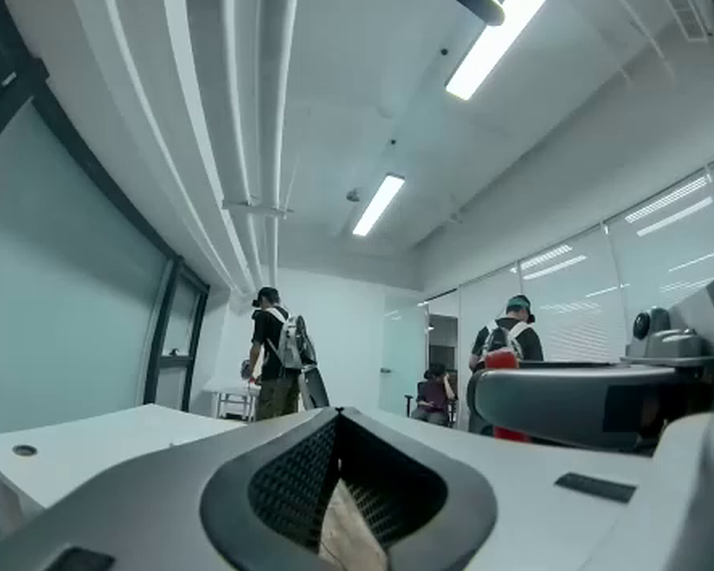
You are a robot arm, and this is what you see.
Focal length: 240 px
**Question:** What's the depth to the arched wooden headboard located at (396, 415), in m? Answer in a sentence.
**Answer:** I can't tell, because I don't see any arched wooden headboard.

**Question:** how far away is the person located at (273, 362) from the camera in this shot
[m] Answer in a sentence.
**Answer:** The z-distance from the camera to the person located at (273, 362) is 1.78 meters.

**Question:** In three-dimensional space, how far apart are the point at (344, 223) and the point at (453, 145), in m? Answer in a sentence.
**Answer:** The direct distance between the point at (344, 223) and the point at (453, 145) works out to 2.13 meters.

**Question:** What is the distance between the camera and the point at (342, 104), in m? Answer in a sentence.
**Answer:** From the viewpoint of this photo, the point at (342, 104) is 2.00 meters away.

